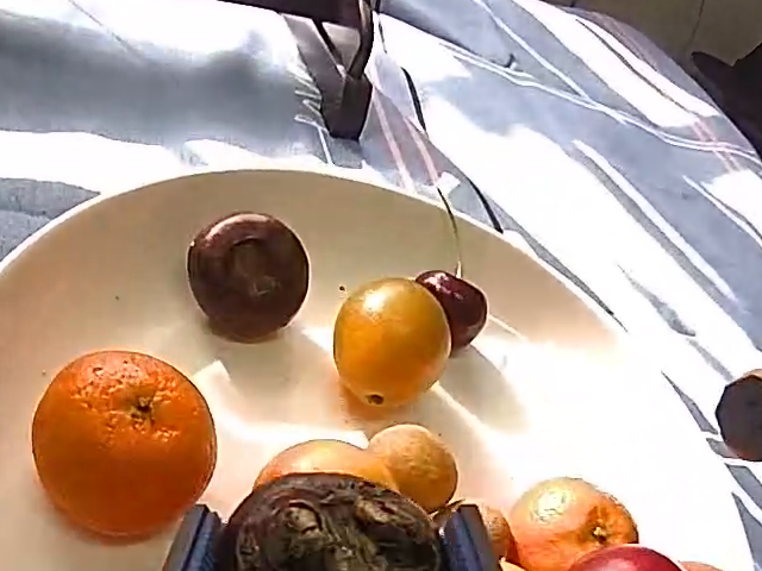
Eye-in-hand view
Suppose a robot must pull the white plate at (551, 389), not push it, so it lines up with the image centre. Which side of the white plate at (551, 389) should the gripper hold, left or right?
left
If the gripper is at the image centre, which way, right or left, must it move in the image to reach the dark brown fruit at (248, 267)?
left
